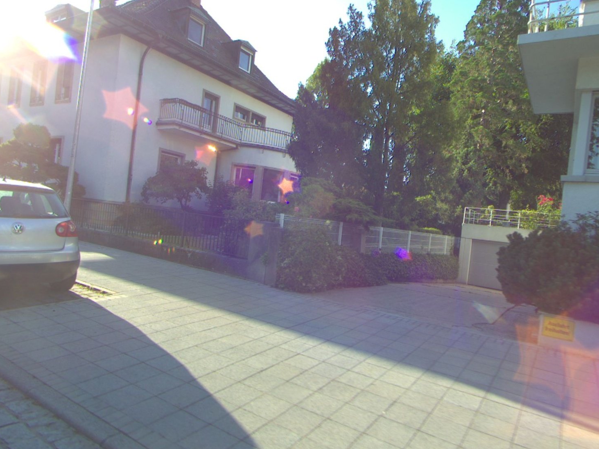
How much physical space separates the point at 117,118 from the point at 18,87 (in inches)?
374

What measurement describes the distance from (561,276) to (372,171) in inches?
387

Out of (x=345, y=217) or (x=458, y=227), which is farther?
(x=458, y=227)

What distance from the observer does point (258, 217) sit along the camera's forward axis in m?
8.18

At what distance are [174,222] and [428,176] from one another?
9528mm

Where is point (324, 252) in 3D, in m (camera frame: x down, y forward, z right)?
(0.49, 7.38, 0.46)

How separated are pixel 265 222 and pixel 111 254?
4.11 meters

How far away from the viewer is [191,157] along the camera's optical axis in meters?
19.6

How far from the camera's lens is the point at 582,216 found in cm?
702

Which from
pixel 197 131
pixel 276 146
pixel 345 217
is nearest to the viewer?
pixel 345 217

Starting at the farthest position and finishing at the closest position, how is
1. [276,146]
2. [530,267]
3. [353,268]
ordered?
[276,146] → [353,268] → [530,267]

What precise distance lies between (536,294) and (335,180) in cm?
872

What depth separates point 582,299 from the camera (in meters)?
4.65

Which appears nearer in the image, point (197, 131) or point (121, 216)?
point (121, 216)

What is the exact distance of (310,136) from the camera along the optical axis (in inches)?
515

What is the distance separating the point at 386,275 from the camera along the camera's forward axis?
11.6 meters

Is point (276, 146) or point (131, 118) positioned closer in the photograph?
point (131, 118)

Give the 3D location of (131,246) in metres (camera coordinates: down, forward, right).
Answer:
(0.52, 10.08, -4.05)

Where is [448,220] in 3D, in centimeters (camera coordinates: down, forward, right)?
(-22, 2135, 805)

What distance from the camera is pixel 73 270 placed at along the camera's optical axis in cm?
569

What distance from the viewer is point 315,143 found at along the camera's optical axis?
13352mm

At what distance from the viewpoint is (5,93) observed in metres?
21.9

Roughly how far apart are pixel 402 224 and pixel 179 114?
11.2 meters
